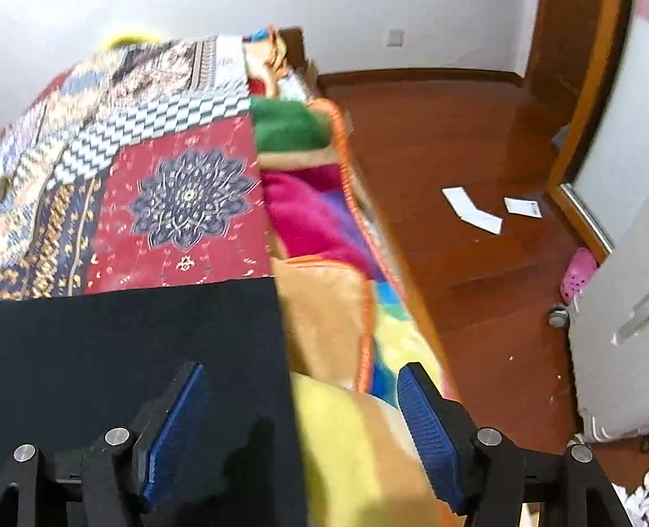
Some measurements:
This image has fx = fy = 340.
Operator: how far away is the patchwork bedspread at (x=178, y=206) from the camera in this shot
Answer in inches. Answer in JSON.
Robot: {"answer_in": 11.4}
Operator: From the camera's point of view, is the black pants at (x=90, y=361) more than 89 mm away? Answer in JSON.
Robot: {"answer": true}
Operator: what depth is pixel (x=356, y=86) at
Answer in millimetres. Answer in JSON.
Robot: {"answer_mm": 1548}
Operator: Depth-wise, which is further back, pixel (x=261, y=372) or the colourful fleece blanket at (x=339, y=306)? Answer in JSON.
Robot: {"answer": "colourful fleece blanket at (x=339, y=306)"}
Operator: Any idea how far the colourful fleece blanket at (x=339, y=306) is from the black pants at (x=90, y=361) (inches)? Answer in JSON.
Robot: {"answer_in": 7.0}
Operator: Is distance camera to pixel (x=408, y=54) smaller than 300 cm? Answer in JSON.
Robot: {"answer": true}
